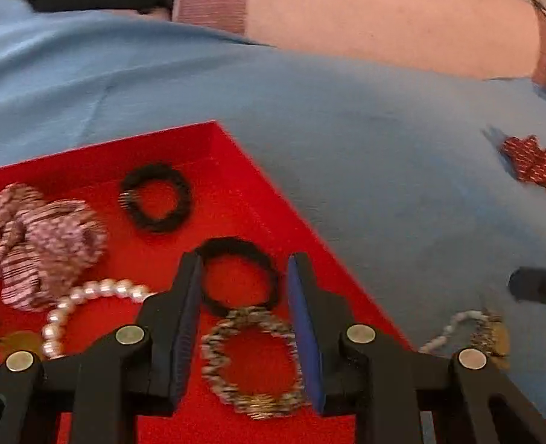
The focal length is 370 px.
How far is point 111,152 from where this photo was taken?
0.231 metres

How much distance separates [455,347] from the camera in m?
0.216

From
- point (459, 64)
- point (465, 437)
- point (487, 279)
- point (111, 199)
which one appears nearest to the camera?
point (465, 437)

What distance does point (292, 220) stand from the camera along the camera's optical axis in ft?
0.738

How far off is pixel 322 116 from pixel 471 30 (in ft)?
1.387

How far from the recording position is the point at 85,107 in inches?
11.74

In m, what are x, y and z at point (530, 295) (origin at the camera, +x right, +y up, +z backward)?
(0.140, -0.045, -0.164)

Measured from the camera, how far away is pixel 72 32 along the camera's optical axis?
0.343 m

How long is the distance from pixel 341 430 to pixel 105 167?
0.220 m

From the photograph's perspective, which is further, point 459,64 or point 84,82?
point 459,64

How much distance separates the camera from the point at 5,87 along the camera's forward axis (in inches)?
10.95

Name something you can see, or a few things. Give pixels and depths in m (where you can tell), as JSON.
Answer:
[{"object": "red tray", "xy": [249, 192], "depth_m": 0.256}, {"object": "striped scrunchie", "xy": [26, 238], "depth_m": 0.168}, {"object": "beaded bracelet", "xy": [253, 359]}, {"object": "red patterned scrunchie", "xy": [534, 164], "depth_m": 0.351}, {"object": "pearl bracelet", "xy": [87, 305]}]

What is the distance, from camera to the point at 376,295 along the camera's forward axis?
23.5cm

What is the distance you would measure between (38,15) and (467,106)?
0.623 m

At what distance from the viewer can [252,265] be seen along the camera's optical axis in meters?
0.229

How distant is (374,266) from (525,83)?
65.5cm

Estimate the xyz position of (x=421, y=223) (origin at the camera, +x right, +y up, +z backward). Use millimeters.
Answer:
(122, -4, -288)

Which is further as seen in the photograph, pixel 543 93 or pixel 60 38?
pixel 543 93
